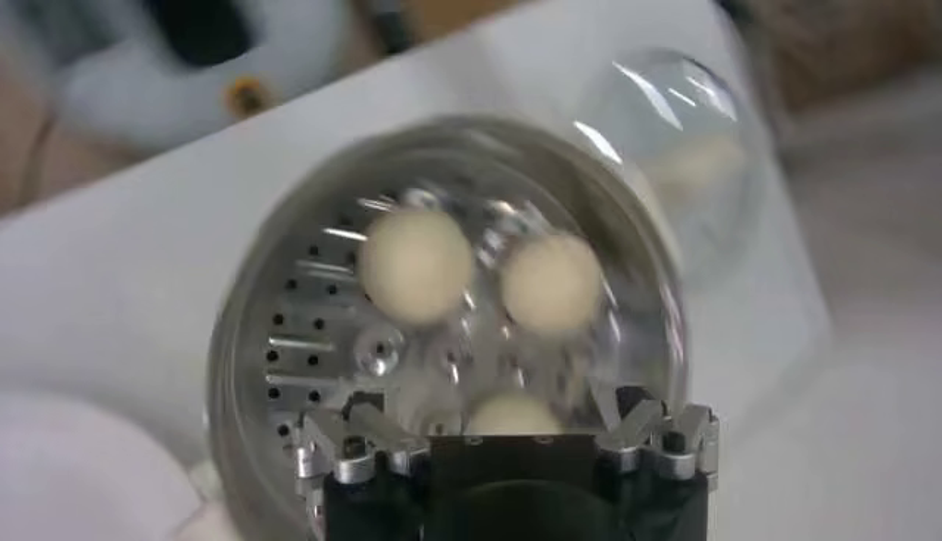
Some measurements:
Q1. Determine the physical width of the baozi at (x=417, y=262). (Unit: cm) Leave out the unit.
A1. 7

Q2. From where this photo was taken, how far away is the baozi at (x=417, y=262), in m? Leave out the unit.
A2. 0.29

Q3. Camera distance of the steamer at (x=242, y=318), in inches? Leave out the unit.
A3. 11

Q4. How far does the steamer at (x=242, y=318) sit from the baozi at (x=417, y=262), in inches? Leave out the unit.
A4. 4

